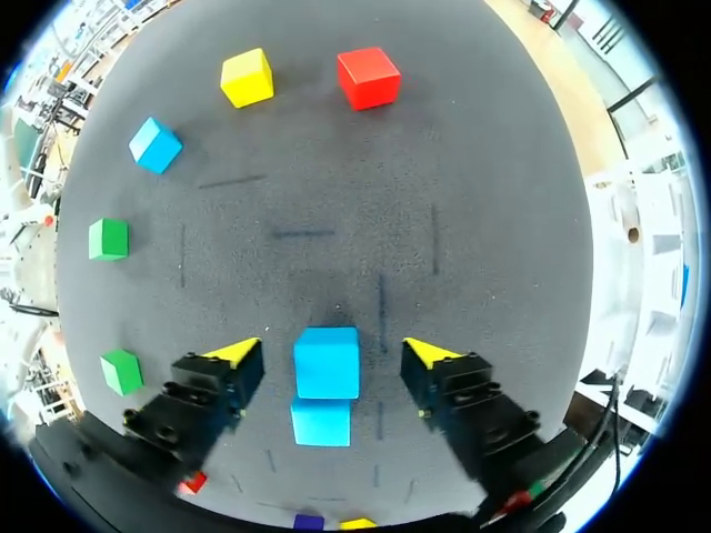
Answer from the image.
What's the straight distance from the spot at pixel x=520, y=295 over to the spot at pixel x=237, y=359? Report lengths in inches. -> 6.7 inches
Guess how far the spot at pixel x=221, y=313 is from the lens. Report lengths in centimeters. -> 13.3 centimeters
